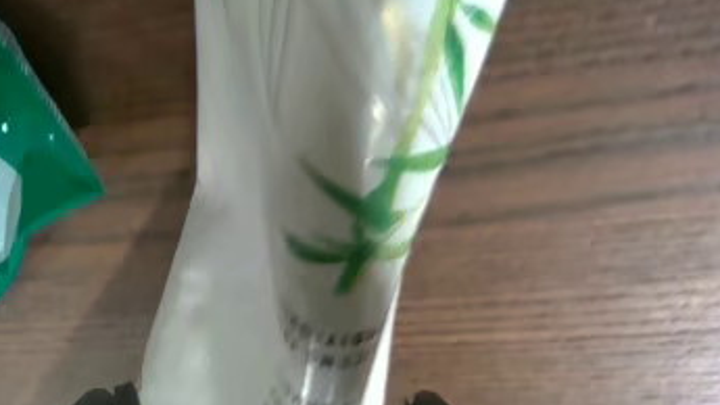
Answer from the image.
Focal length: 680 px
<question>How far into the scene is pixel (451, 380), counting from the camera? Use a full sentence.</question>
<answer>Pixel (451, 380) lies at roughly 15.4 centimeters from the camera.</answer>
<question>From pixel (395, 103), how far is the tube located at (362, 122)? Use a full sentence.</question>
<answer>A straight line from pixel (395, 103) to the tube located at (362, 122) would be 0.5 centimeters long.</answer>
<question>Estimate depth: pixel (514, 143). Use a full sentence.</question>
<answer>Measured from the camera, pixel (514, 143) is 13.2 centimeters away.</answer>
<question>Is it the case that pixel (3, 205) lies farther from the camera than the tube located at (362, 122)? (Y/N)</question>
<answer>Y.</answer>
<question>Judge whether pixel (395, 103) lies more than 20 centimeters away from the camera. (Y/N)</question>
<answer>N.</answer>
